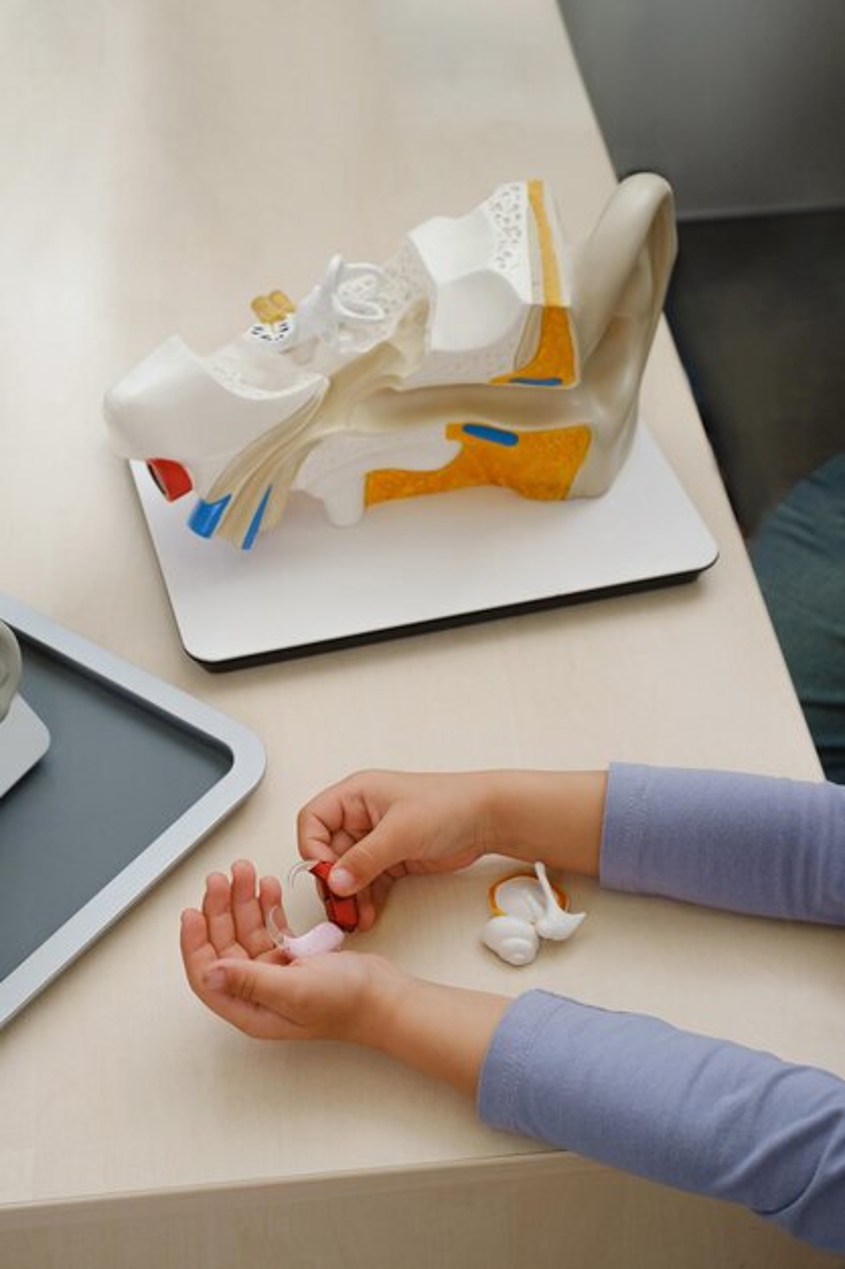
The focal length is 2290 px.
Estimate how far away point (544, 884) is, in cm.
110.9
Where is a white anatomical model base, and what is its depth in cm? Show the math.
Position in the image: (420, 560)
Endpoints: (169, 592), (700, 524)
Size in the image = √((700 − 169)² + (592 − 524)²) = 535 px
Physical size ≈ 29.0 cm
Depth = focal length × physical size ÷ size in the image = 2290 × 29.0 ÷ 535 = 124.1 cm
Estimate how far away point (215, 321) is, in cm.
137.2
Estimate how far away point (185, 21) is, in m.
1.60
